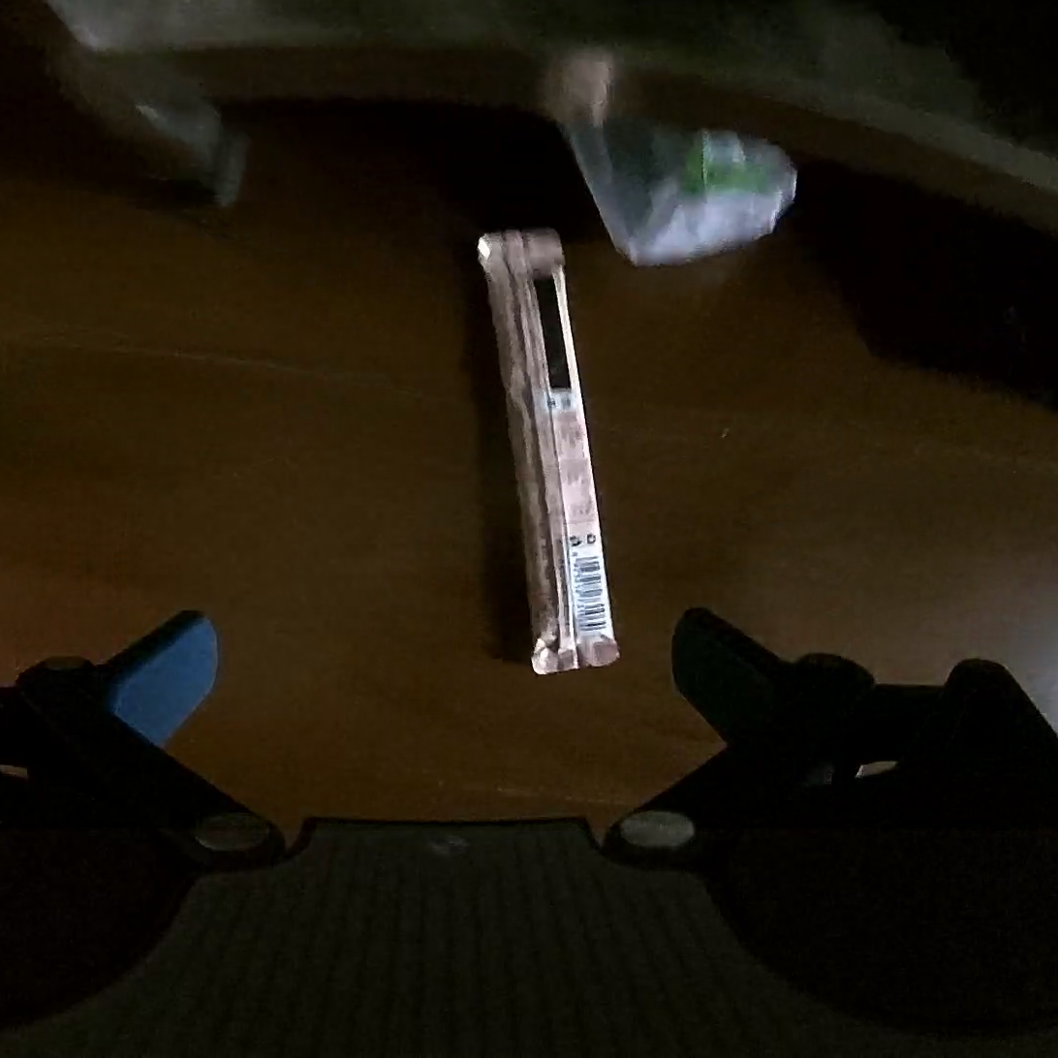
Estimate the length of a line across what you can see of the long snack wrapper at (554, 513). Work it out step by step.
True size ≈ 15.2 cm
Edges: (515, 231), (576, 668)
Size in the image = √((576 - 515)² + (668 - 231)²) = 441 px
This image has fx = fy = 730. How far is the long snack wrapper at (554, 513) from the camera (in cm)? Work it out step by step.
Distance = focal length × true size / size in the image = 730 × 15.2 / 441 = 25.2 cm
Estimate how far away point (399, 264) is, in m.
0.256
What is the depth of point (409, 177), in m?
0.261
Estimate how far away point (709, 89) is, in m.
0.154
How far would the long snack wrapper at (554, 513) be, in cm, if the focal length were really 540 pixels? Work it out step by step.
Distance = focal length × true size / size in the image = 540 × 15.2 / 441 = 18.6 cm
